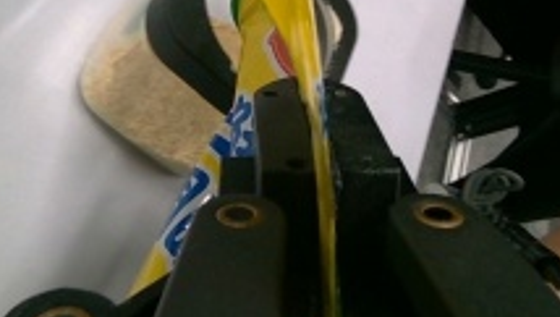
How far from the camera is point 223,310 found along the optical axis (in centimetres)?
6.0

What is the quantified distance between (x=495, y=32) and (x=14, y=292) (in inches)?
56.20

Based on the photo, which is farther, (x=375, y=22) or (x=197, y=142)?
(x=375, y=22)

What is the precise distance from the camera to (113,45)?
0.221m

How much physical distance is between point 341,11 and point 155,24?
0.263 feet

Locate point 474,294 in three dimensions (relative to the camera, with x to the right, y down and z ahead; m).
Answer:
(0.021, 0.014, 0.063)

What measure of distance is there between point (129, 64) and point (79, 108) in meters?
0.044

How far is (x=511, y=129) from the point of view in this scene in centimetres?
150.8

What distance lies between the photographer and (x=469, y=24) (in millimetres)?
1542

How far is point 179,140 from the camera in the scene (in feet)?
0.757

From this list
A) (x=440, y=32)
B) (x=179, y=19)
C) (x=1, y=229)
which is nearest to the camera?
(x=179, y=19)

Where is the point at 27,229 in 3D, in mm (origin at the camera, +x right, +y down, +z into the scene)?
(-95, 26, 210)

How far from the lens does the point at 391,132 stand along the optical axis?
0.358 m

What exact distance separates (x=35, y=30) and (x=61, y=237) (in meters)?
0.085

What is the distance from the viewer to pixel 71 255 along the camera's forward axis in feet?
0.719

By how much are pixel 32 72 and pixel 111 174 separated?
0.172 ft

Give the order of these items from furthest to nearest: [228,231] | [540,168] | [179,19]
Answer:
[540,168] → [179,19] → [228,231]

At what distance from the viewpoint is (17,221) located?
0.683 ft

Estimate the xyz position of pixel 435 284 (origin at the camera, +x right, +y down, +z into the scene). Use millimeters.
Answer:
(17, 14, 64)

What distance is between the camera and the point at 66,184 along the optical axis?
0.730 ft

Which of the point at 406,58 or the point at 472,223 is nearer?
the point at 472,223

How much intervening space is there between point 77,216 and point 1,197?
0.030m
